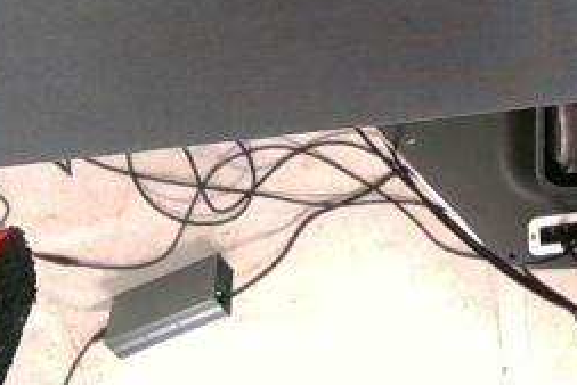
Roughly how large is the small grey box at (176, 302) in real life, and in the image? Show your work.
Real span: about 21.8 cm
Opposite edges: (106, 331), (231, 281)
Span in pixels = sqrt((231 - 106)^2 + (331 - 281)^2) = 135 px
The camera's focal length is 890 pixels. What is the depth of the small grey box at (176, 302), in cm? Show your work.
Distance = focal length * real span / span in pixels = 890 * 21.8 / 135 = 143.7 cm
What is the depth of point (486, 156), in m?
0.947
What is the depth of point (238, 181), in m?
1.341
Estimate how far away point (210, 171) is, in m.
1.331
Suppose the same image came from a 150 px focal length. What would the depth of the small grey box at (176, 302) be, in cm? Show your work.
Distance = focal length * real span / span in pixels = 150 * 21.8 / 135 = 24.2 cm
